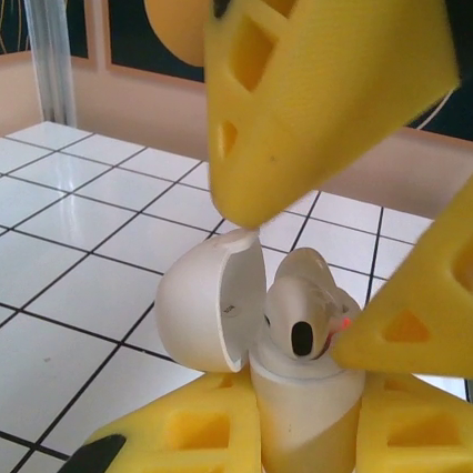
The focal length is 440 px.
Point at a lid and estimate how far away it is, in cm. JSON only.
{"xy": [212, 290], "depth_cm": 7.1}
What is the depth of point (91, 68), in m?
0.757
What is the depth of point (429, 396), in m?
0.074
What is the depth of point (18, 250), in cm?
45.6
